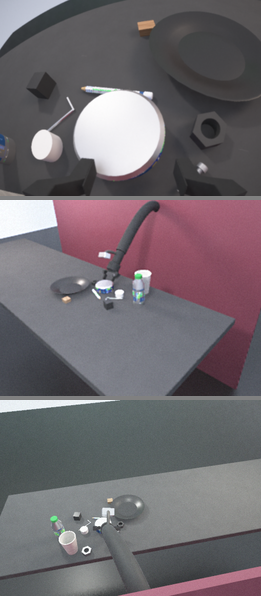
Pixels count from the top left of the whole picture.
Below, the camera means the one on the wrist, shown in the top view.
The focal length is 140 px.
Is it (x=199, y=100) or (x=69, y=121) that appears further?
(x=69, y=121)

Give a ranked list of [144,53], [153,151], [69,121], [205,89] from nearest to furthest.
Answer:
1. [153,151]
2. [205,89]
3. [69,121]
4. [144,53]

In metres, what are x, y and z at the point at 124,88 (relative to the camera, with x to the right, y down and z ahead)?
(-0.007, -0.012, 0.178)

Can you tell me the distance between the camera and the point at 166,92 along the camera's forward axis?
0.16 meters

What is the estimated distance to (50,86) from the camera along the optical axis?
0.20 meters

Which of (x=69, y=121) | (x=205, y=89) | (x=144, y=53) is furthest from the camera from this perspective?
(x=144, y=53)

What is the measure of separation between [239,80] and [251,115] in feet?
0.15

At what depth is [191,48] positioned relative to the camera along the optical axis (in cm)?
18.6

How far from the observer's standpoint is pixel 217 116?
118 mm

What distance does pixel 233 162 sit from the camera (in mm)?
105

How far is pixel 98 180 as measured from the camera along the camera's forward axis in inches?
4.97

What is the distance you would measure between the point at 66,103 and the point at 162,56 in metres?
0.15

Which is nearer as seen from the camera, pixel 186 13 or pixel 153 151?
pixel 153 151

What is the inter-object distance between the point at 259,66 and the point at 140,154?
0.20m

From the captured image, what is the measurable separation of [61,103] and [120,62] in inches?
4.17

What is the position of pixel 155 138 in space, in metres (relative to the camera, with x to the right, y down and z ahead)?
(0.019, 0.031, 0.104)

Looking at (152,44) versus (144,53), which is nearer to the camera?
(152,44)

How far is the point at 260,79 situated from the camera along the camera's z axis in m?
0.12

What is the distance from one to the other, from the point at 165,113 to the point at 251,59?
163mm

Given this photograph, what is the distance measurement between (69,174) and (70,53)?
217 mm

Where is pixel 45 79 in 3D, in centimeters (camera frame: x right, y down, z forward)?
(-13.1, -3.0, 19.1)

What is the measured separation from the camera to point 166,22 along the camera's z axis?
0.671 ft

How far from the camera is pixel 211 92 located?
0.12 meters
